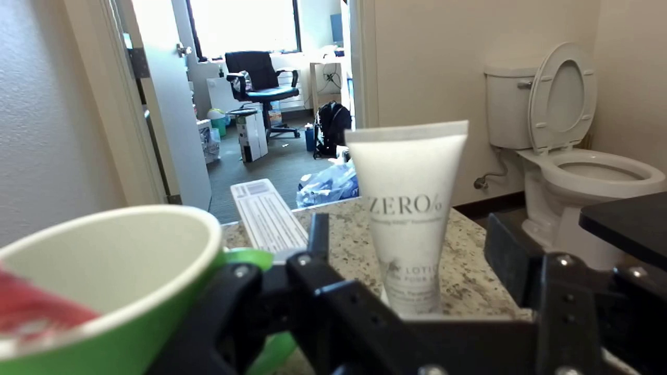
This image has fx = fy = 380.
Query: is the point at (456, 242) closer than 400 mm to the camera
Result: yes
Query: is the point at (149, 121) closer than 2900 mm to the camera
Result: yes
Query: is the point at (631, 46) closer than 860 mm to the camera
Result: no
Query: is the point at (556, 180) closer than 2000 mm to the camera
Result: yes
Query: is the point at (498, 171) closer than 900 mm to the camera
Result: no
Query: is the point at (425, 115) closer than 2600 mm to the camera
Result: yes
